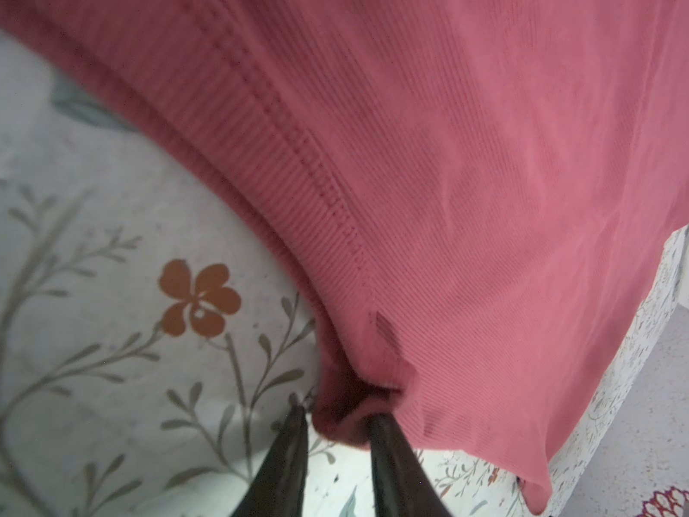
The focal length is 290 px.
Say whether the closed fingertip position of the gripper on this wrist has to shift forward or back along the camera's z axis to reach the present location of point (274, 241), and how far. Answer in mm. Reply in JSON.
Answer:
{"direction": "back", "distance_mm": 22}

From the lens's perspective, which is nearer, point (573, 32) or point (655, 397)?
point (573, 32)

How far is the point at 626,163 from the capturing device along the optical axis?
0.174 metres

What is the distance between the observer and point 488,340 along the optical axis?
0.142 m

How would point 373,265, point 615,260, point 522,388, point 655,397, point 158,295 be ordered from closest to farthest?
point 158,295
point 373,265
point 522,388
point 615,260
point 655,397

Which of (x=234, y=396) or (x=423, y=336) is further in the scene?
(x=423, y=336)

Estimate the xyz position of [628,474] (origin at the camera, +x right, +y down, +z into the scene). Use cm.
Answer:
(52.4, 37.1, 54.2)

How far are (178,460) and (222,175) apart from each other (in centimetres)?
7.2

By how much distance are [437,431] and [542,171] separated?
0.124 metres

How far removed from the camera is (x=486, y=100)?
3.65 inches

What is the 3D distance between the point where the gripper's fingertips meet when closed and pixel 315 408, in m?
0.010

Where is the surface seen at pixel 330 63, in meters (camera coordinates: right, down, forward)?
(-0.003, -0.042, 0.067)

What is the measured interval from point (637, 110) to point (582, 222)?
0.066 meters

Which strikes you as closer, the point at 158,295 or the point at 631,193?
the point at 158,295

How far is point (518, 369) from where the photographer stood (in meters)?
0.179

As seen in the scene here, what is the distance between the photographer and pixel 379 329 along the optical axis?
0.102 meters

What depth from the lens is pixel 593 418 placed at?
425 mm

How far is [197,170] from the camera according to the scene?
60 mm

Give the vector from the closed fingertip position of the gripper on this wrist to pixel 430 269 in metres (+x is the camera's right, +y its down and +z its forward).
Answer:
(0.032, -0.046, 0.009)

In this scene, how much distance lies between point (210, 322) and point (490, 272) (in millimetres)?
109

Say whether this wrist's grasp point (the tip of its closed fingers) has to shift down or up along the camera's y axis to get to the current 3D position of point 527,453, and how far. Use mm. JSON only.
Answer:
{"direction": "down", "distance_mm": 93}

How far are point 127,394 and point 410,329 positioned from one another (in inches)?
3.39

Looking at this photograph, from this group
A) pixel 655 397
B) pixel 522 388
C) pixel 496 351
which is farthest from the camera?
pixel 655 397

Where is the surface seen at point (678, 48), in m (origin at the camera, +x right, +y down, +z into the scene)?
(0.195, -0.114, 0.171)

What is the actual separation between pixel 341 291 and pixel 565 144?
123 mm

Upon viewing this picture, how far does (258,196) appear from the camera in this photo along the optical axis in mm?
66

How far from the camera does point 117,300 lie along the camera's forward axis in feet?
0.194
